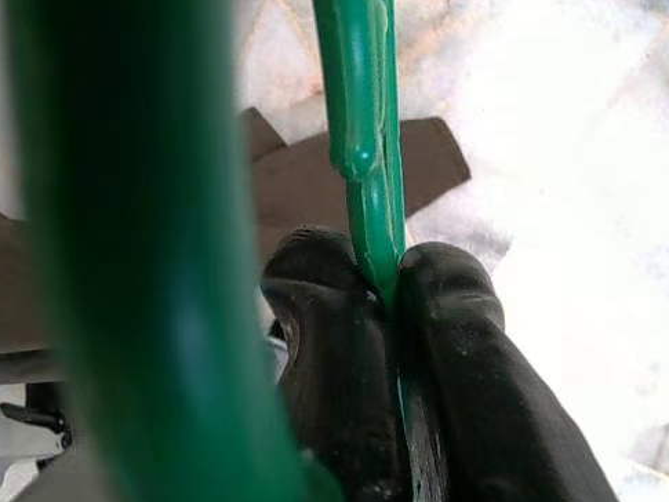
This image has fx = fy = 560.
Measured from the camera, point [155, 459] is 6.0 cm away.
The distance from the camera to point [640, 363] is 63.3 cm.
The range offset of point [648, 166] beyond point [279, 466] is 58.1 cm.
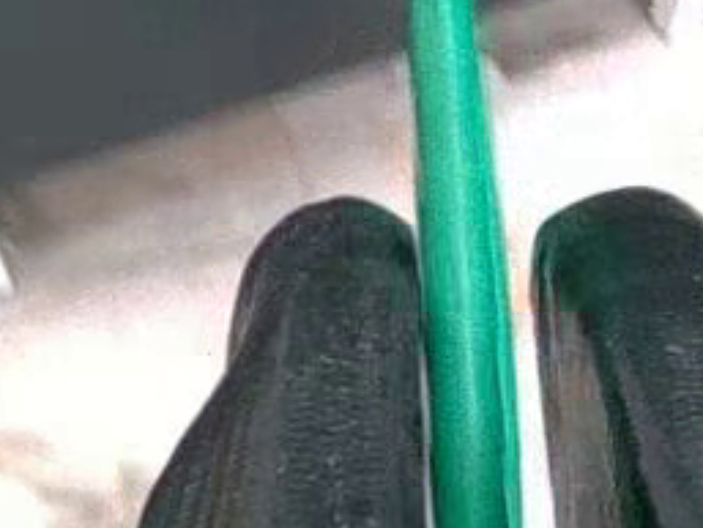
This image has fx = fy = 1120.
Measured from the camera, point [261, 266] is 8.8 cm away.
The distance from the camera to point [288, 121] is 108.3 cm.
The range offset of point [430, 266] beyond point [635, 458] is 2.5 cm.
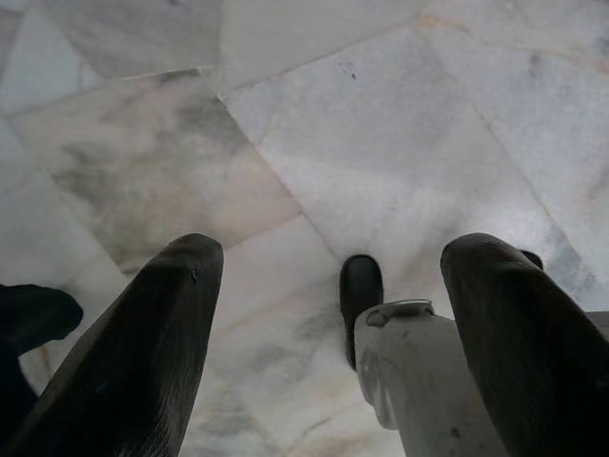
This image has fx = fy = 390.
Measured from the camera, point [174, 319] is 6.5 cm away.
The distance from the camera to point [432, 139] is 62.2 cm.
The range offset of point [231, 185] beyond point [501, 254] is 54.9 cm.
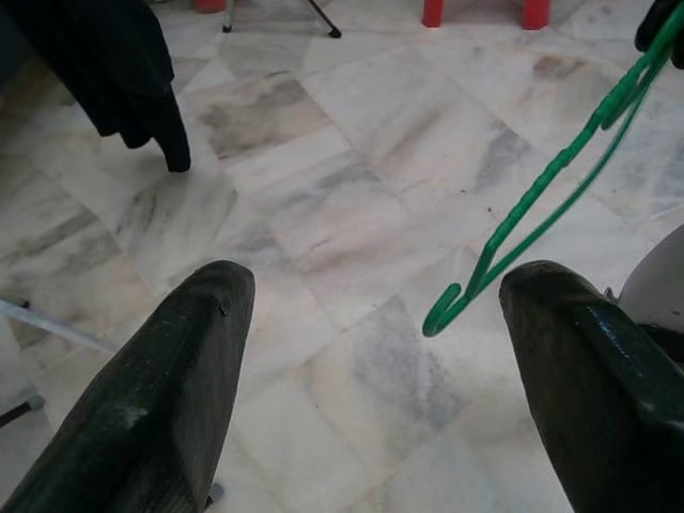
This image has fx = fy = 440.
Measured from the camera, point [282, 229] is 99.1 cm away.
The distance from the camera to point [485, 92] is 108.4 cm.
